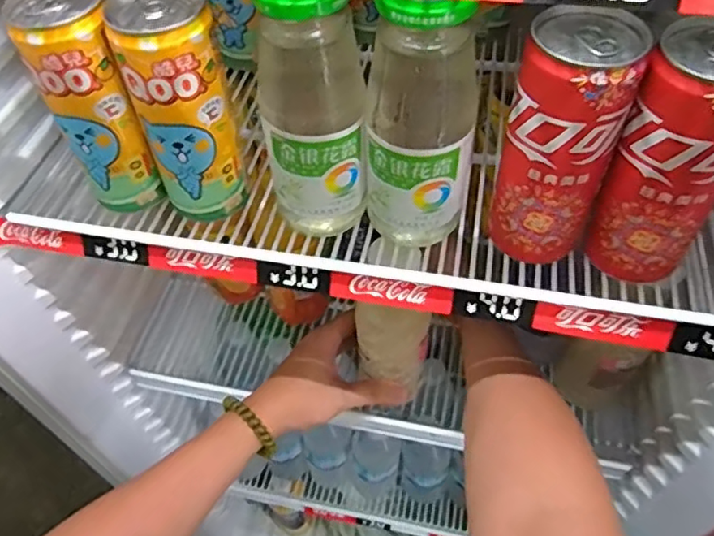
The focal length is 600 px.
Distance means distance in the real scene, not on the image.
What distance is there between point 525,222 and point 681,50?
117 millimetres

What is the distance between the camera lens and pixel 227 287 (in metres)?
0.647

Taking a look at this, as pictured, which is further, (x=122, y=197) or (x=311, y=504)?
(x=311, y=504)

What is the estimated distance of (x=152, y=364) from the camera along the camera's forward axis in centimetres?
66.5

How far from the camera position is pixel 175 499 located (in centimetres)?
45.8

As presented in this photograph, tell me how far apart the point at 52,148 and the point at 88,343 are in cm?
19.0

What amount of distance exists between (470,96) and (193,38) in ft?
0.497

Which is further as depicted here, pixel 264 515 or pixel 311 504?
pixel 264 515

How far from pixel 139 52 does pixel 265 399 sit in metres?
0.318

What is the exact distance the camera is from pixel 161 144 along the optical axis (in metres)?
0.354

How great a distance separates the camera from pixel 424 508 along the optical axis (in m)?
0.867

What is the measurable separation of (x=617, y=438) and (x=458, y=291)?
30.5 cm

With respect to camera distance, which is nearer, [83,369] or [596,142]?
[596,142]

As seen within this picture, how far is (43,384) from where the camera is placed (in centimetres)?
53.5

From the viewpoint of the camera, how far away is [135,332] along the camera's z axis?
0.623 metres

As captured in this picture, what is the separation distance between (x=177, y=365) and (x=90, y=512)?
0.916 ft

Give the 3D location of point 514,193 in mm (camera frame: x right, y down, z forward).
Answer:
(90, -42, 341)

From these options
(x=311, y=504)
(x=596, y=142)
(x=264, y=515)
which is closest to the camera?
(x=596, y=142)

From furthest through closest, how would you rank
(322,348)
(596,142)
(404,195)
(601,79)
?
(322,348), (404,195), (596,142), (601,79)

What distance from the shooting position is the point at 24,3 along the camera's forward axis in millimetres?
327

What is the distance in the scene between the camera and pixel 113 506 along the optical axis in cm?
43.9

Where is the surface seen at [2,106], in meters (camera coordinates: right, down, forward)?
(-0.245, -0.111, 0.403)

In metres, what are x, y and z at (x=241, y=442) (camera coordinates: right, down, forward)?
(-0.096, 0.144, 0.497)
